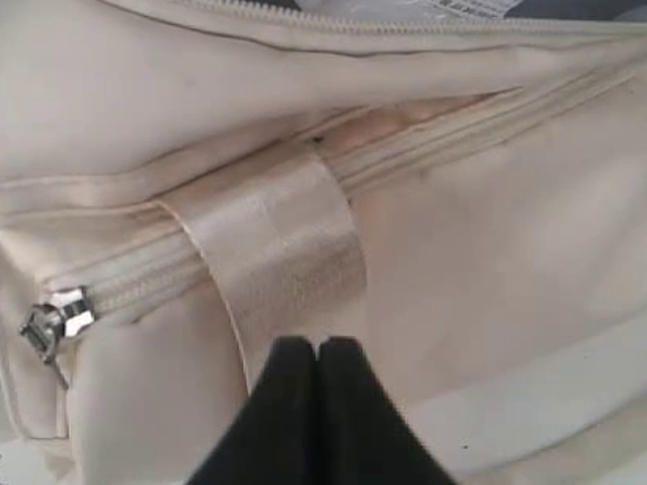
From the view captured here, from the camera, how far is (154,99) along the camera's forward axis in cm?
14.9

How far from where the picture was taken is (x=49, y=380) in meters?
0.185

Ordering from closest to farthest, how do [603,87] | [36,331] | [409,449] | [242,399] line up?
[409,449], [36,331], [242,399], [603,87]

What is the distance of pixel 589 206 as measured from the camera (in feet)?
0.843

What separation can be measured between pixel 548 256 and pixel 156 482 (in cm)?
14.3

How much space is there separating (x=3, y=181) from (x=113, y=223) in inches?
0.86

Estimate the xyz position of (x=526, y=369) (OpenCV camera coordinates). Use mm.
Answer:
(82, 51, 320)

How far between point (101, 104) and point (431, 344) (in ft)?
0.516

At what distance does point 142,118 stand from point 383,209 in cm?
7.4

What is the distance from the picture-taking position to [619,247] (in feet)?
0.893

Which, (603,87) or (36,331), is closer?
(36,331)

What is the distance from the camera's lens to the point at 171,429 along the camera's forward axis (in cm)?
18.2

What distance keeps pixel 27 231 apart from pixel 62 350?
0.024 metres

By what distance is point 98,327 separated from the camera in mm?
144

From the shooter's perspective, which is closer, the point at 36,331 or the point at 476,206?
the point at 36,331

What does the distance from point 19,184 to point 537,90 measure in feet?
0.455

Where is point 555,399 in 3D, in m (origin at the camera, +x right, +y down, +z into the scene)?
(0.092, 0.062, 0.317)

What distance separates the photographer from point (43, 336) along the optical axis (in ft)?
0.470

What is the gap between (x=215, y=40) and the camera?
15.6 centimetres

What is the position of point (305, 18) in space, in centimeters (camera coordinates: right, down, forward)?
(-0.4, -4.7, 15.8)

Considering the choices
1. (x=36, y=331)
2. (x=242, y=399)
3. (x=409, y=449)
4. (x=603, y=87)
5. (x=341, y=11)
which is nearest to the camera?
(x=409, y=449)

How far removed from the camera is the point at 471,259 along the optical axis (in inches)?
9.56

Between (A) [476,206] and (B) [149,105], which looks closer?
(B) [149,105]
